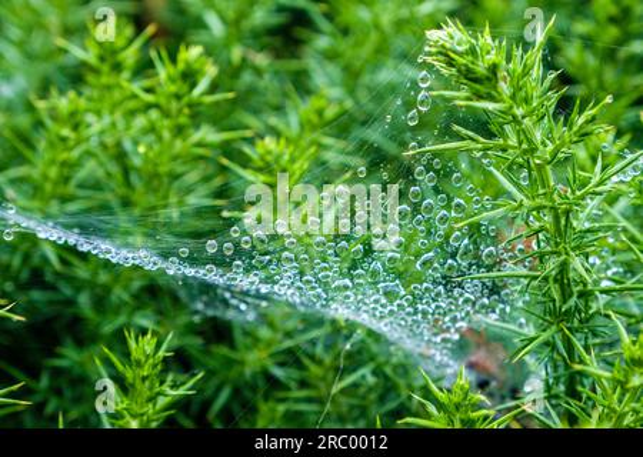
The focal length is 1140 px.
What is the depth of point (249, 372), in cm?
34.1
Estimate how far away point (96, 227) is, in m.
0.335
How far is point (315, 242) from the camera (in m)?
0.303
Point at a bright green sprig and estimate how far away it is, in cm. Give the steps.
Pixel: (145, 384)
Endpoints: (142, 427), (149, 332)
Apparent size = sqrt((149 - 142)^2 + (427 - 332)^2) = 95 px
Physical size: about 2.3 cm
Distance = focal length * physical size / apparent size = 1140 * 2.3 / 95 = 27.6 cm
